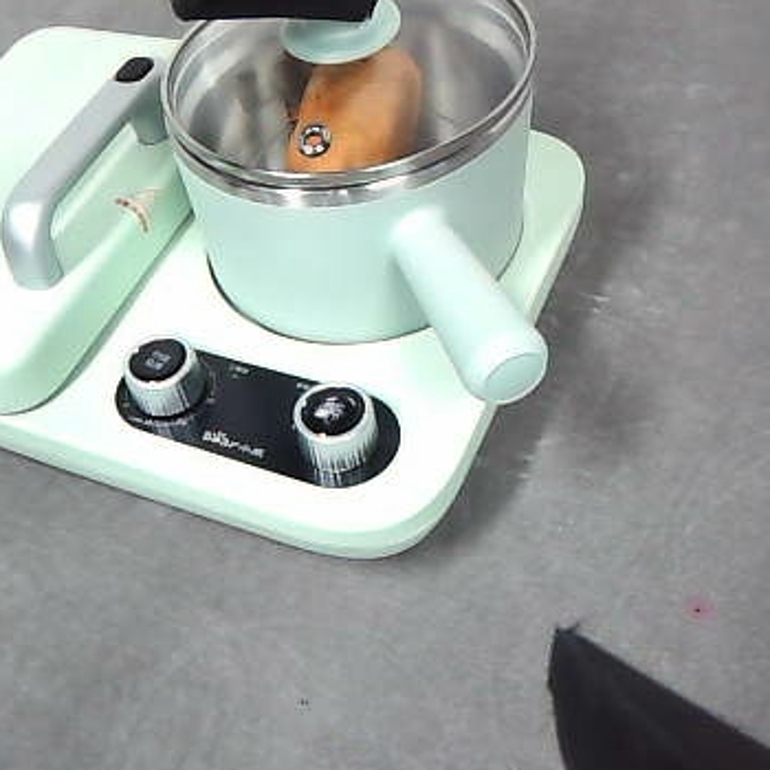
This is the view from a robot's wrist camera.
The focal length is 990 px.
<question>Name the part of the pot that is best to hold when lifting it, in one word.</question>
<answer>Handle</answer>
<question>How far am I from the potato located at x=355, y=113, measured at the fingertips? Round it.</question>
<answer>About 33 centimeters.</answer>
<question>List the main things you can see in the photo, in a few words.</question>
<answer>Pot, glass lid, orange-brown object, appliance, knobs</answer>
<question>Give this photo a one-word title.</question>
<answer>Cookware</answer>
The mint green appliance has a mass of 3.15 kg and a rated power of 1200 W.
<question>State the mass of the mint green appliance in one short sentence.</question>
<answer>The mint green appliance has a mass of 3.15 kg.</answer>
